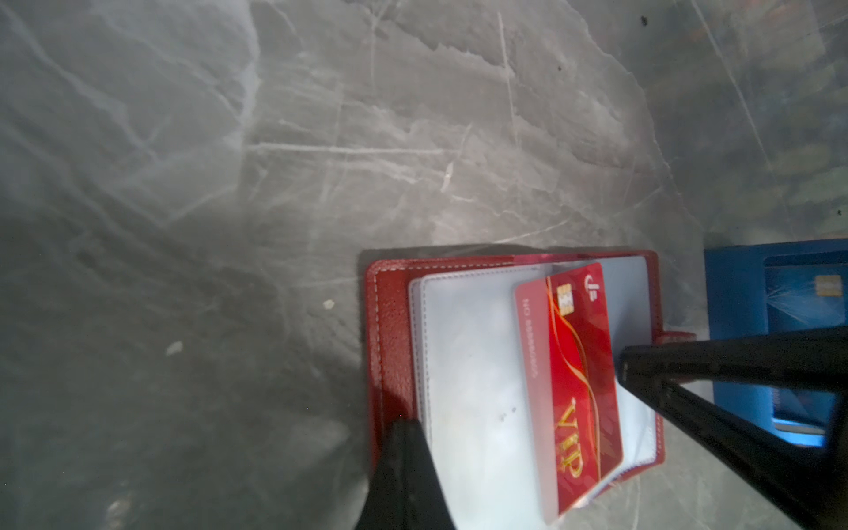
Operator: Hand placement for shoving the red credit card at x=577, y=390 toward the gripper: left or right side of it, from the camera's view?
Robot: right
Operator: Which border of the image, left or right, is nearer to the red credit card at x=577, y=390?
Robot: right
